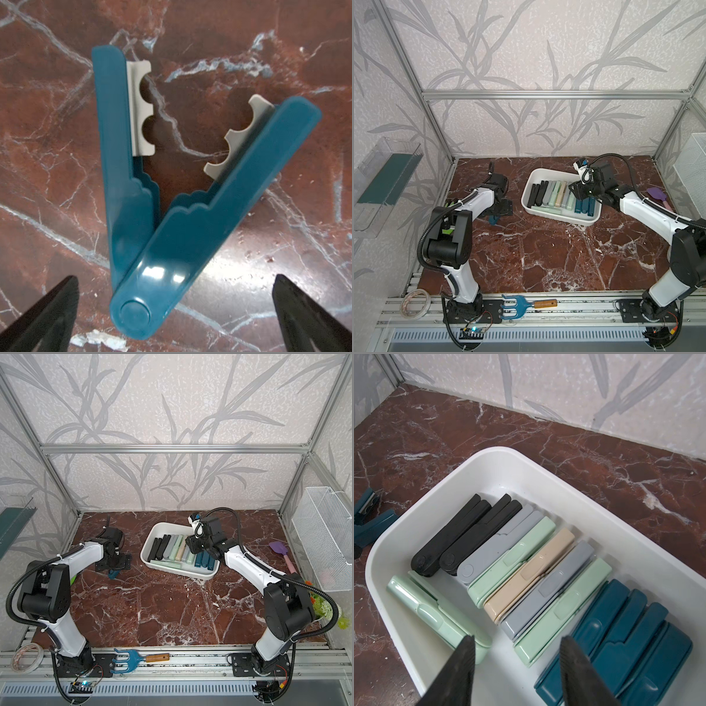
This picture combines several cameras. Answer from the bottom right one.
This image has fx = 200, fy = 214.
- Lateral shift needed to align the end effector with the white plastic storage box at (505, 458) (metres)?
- Close to 0.018 metres left.
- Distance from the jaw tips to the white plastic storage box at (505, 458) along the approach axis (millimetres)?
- That'd be 252 millimetres.
